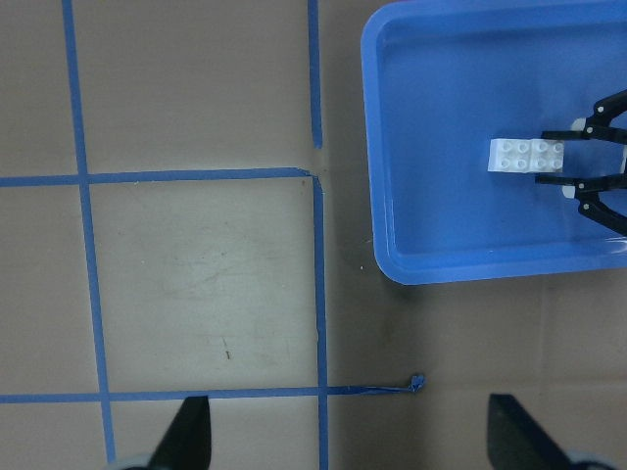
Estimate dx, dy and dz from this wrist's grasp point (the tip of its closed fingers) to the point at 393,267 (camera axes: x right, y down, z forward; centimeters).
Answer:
(6.4, -2.7, 29.0)

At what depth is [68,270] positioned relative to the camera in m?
0.481

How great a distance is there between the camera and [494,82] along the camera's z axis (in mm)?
453

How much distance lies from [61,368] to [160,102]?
308 millimetres

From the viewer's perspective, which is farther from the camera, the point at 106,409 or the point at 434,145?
the point at 106,409

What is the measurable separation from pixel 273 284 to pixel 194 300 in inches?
3.41

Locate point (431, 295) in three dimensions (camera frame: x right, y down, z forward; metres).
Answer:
(0.124, 0.062, 0.486)

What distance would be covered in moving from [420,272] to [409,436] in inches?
7.74

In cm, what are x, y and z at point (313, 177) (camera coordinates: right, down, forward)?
(-0.2, -6.1, 46.8)

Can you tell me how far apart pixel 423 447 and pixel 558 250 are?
263mm

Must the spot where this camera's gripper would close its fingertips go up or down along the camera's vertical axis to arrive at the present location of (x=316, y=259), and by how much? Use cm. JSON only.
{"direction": "up", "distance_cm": 3.3}

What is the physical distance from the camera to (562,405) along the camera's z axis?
1.655 ft

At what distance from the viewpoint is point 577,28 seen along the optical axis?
44.5 centimetres

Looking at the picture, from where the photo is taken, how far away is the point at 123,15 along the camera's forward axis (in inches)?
17.51

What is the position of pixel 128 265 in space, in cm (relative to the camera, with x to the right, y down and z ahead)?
(-19.8, 3.1, 48.0)

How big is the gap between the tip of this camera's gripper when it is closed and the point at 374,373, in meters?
0.355

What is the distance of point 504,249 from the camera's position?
0.477 m

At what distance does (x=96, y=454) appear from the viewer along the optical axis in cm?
51.1

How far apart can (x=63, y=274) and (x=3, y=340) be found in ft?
0.335

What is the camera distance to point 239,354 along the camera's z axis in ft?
1.625

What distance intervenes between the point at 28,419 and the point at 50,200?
24.9cm

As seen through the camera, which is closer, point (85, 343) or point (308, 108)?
point (308, 108)

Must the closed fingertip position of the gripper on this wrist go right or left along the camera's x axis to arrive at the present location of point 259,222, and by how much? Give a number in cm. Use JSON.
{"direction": "left", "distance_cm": 7.2}

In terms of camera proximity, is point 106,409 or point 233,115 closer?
point 233,115

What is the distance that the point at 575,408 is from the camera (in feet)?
1.657
